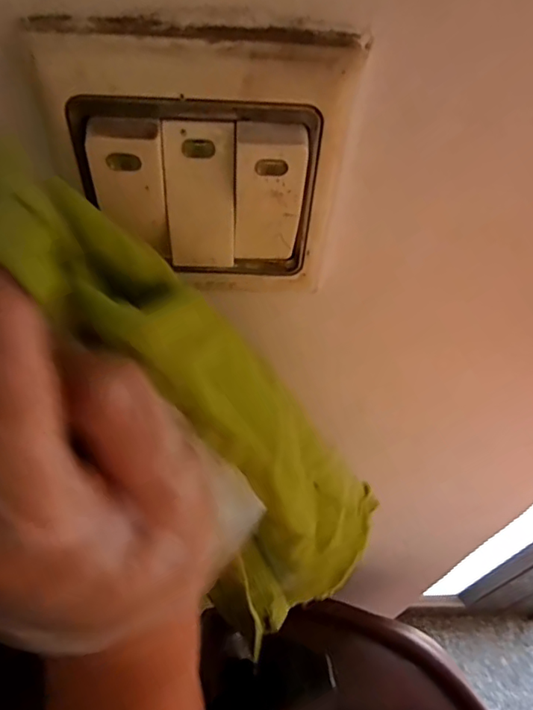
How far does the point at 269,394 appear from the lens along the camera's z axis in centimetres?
18.1

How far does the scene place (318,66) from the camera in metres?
0.131

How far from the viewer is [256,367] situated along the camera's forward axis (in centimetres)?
17.7

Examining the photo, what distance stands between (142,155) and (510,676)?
1.403 meters

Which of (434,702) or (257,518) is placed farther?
(434,702)

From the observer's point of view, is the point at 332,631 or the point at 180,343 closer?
the point at 180,343

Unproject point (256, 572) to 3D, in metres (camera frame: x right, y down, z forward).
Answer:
(-0.005, 0.105, 0.255)

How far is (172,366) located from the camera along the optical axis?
0.485ft

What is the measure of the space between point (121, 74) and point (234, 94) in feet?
0.092

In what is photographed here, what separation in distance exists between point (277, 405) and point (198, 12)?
0.385 ft

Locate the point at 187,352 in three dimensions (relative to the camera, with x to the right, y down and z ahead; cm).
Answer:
(-2.3, -0.1, 15.2)

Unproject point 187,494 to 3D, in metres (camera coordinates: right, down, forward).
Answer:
(-0.020, 0.036, 0.135)

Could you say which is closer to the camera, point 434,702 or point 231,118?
point 231,118

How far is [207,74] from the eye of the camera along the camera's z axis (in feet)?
0.429

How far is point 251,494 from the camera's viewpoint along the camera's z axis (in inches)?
7.05

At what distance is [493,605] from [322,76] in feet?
4.800

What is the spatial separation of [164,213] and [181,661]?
0.144 meters

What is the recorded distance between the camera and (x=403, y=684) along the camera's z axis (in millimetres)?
459

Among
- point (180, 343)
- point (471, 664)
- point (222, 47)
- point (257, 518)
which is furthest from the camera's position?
point (471, 664)

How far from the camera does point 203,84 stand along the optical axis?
132mm

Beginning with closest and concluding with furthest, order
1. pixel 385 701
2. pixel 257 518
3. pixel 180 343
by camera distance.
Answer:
1. pixel 180 343
2. pixel 257 518
3. pixel 385 701

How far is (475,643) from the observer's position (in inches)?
47.33
